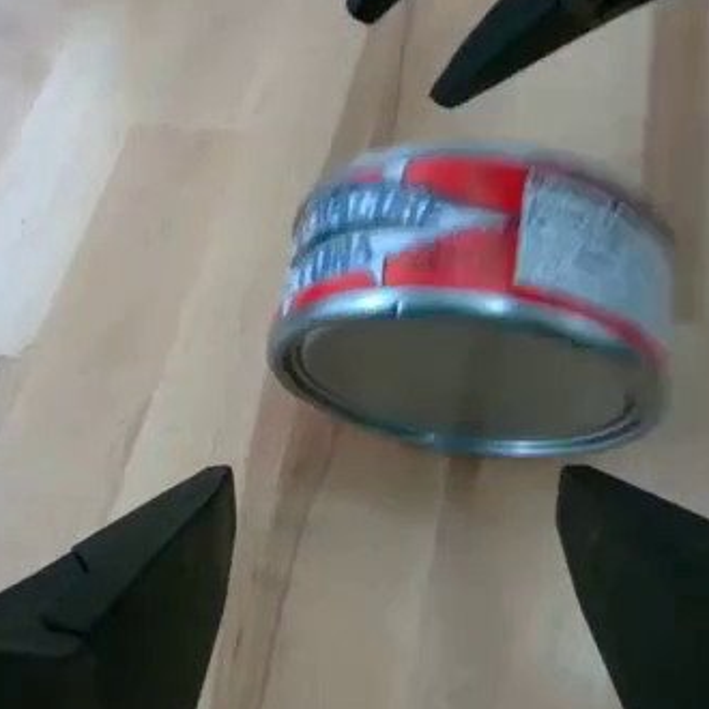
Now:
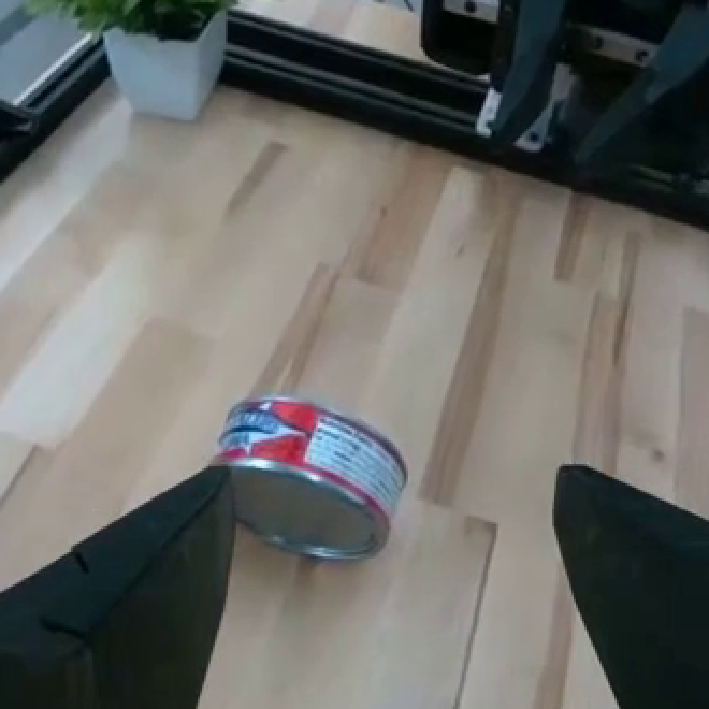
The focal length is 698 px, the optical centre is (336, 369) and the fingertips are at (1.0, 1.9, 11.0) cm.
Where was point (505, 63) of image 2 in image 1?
out of view
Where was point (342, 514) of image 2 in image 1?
[566, 370]
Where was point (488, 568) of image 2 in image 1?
out of view
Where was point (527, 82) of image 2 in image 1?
out of view
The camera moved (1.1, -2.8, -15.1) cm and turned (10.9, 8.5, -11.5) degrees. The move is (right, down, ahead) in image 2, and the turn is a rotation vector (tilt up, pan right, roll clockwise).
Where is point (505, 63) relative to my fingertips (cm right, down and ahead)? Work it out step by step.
Match in image 1: out of view, so can't triangulate
Depth by eye ~ 30.0 cm
Right of the camera ~ 7.3 cm
Down from the camera ~ -13.3 cm
From the fingertips = (right, down, depth) - fingertips = (7.3, -13.3, 30.0) - (1.0, 1.9, 11.0) = (6.3, -15.2, 19.0) cm
Between the fingers? no
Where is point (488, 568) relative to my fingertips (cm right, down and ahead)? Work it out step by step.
Match in image 1: out of view, so can't triangulate
Depth by eye ~ 33.9 cm
Right of the camera = (x - centre x) * depth / focal length = (488 - 336) * 33.9 / 698 = 7.4 cm
Down from the camera = (y - centre y) * depth / focal length = (568 - 369) * 33.9 / 698 = 9.7 cm
From the fingertips = (right, down, depth) - fingertips = (7.4, 9.7, 33.9) - (1.0, 1.9, 11.0) = (6.4, 7.8, 22.9) cm
Between the fingers? no
